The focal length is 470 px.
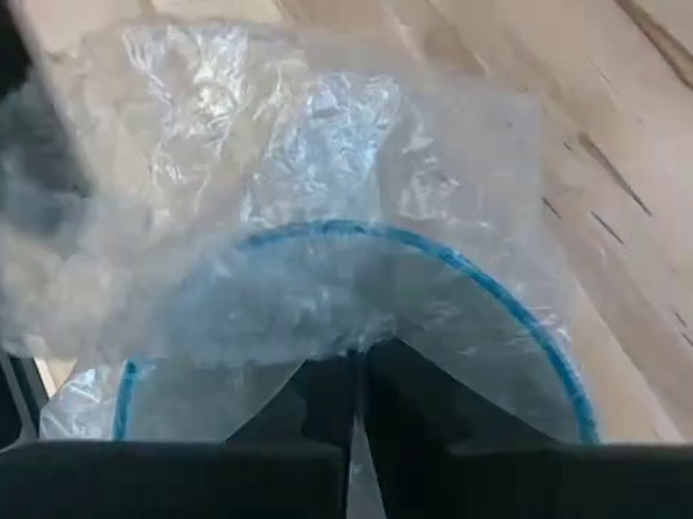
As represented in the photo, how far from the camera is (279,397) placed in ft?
0.224

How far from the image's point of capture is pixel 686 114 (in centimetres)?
16.6

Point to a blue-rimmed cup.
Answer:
[539,359]

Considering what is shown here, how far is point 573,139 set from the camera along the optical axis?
17.4 centimetres

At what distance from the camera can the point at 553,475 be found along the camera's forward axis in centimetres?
3.7

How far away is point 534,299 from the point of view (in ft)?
0.557

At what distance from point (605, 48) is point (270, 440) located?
7.22 inches

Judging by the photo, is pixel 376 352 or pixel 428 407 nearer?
pixel 428 407

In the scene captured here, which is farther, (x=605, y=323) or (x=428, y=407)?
(x=605, y=323)

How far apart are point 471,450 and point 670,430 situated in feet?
0.474

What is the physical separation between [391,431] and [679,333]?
5.19 inches

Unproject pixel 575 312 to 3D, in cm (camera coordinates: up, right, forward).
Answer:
(-1.8, 7.9, 16.9)

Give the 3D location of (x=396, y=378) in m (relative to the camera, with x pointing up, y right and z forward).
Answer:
(-0.020, 0.008, 0.078)

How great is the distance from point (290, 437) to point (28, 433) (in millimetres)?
229

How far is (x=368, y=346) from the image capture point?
9.2cm

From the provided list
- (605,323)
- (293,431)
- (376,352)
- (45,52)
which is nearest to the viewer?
(293,431)

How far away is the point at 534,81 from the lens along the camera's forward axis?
0.179 metres

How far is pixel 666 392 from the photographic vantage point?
16.1 centimetres
